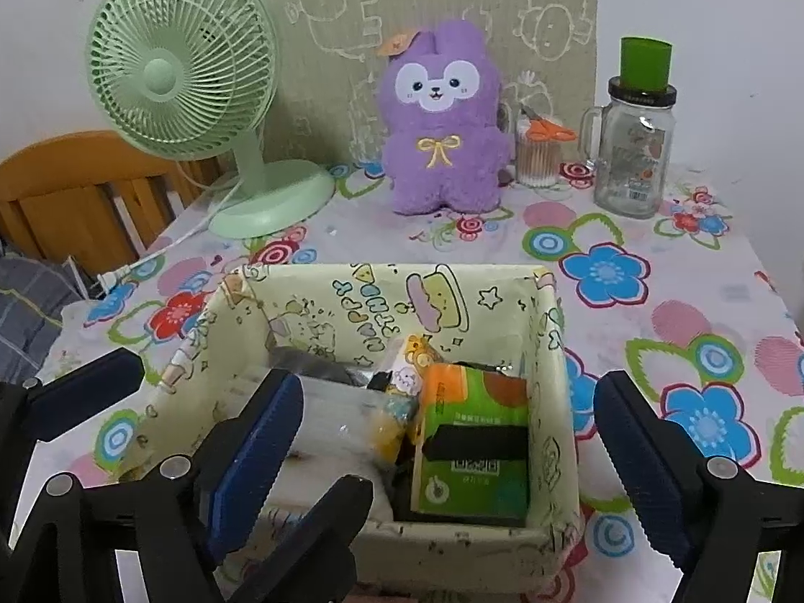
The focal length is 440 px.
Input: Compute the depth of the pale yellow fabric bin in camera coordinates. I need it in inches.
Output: 7.7
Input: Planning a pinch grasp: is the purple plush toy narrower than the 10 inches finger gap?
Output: Yep.
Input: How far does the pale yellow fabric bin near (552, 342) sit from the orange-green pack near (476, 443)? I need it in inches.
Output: 2.3
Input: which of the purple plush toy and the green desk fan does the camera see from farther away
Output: purple plush toy
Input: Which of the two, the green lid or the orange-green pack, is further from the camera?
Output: green lid
